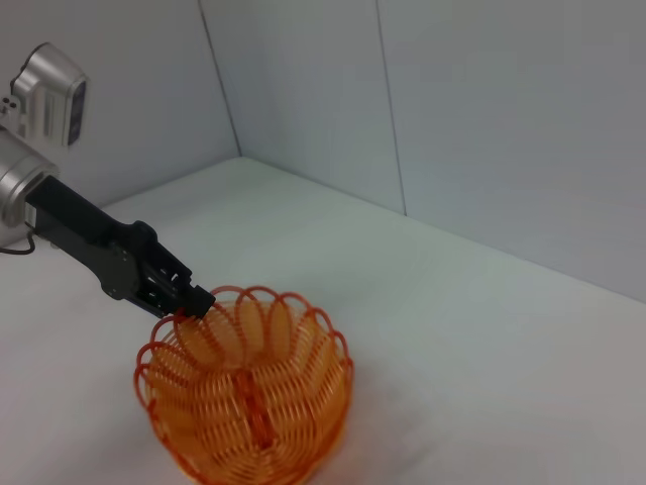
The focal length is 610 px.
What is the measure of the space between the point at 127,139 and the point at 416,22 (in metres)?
0.51

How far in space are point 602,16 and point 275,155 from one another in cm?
54.4

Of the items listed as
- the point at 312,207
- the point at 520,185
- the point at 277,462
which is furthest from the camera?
the point at 312,207

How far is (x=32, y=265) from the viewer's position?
0.75m

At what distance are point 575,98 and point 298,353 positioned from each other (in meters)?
0.27

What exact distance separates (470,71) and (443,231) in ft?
0.58

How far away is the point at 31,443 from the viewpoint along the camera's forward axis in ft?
1.49

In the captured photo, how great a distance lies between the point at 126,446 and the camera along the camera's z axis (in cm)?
43.2

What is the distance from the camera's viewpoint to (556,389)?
15.79 inches

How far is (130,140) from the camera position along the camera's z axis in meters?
0.88

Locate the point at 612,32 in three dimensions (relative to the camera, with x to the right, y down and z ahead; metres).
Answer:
(0.176, -0.131, 0.384)

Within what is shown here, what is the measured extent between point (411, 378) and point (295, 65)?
1.401 feet

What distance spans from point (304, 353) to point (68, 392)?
207mm

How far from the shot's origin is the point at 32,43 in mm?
772

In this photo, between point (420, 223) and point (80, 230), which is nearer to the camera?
point (80, 230)

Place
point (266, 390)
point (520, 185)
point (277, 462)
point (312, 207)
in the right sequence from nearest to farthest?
point (277, 462)
point (266, 390)
point (520, 185)
point (312, 207)

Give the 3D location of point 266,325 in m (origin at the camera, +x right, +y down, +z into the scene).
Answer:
(-0.048, 0.062, 0.467)

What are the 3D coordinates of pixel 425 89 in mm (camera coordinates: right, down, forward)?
(86, -138, 547)

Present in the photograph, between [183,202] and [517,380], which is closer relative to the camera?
[517,380]

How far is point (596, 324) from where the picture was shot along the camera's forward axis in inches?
17.72

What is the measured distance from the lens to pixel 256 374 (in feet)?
1.46

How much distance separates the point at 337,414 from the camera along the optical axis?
0.38 metres

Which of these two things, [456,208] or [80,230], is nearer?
[80,230]
